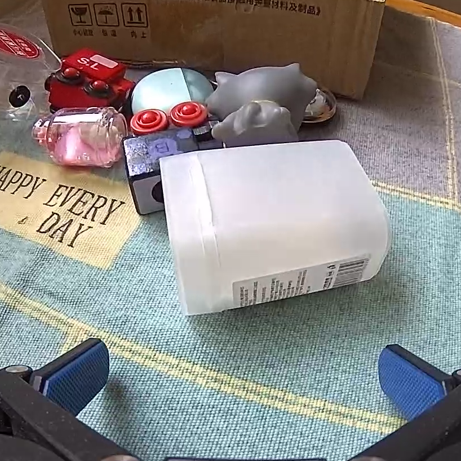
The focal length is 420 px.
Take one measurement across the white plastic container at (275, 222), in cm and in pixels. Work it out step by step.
Actual size: about 6.4 cm
Opposite edges: (264, 145), (290, 297)
Size in the image = sqrt((290 - 264)^2 + (297 - 145)^2) = 154 px
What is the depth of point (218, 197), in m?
0.155
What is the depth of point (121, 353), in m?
0.157
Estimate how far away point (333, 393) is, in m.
0.150
